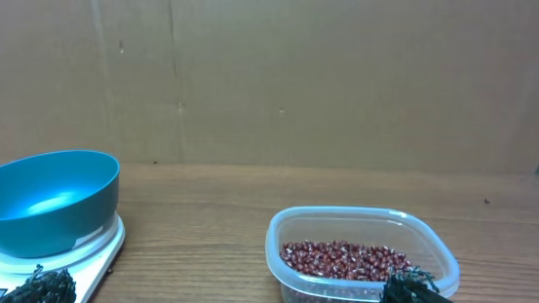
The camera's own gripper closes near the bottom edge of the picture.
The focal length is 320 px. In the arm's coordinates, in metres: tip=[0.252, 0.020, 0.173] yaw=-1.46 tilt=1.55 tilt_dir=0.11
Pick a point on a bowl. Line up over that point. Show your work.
Bowl: pixel (41, 200)
Spot straight below the gripper: below the picture
Error right in the picture ≈ -0.257 m
Error up in the picture ≈ 0.291 m
Picture right, in the arm's axes = (cos(yaw), sin(yaw)) = (cos(-1.46), sin(-1.46)) = (0.111, -0.994)
Picture up, in the arm's axes = (-sin(yaw), cos(yaw)) = (0.994, 0.111)
Move = error right × picture right + error up × picture up = -0.257 × (0.111, -0.994) + 0.291 × (0.994, 0.111) = (0.261, 0.288) m
New position = tip + move = (0.252, 0.020) + (0.261, 0.288) = (0.513, 0.308) m
Length of the move = √(0.261² + 0.288²) = 0.389 m
Lined up before the move (within 0.02 m)? 0.389 ≥ 0.02, so no
